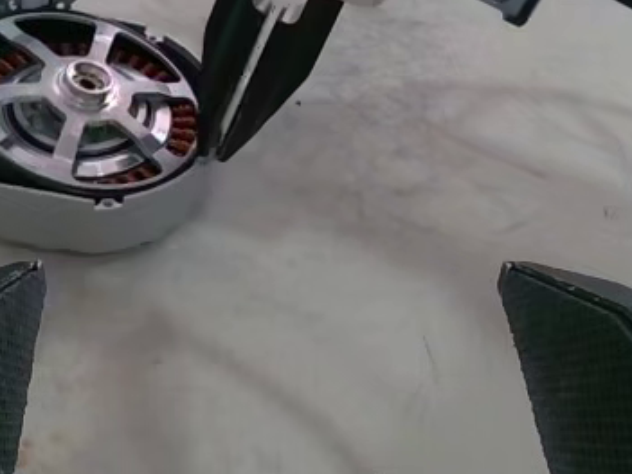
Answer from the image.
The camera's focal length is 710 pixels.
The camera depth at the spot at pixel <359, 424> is 197 millimetres.
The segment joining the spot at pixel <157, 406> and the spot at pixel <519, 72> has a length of 229 millimetres.
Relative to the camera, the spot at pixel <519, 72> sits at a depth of 332 millimetres.
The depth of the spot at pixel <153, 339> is 200 millimetres.
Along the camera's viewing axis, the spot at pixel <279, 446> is 188 millimetres out.
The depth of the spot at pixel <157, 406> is 188 millimetres.
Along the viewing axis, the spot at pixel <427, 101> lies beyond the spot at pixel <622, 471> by 225 millimetres.
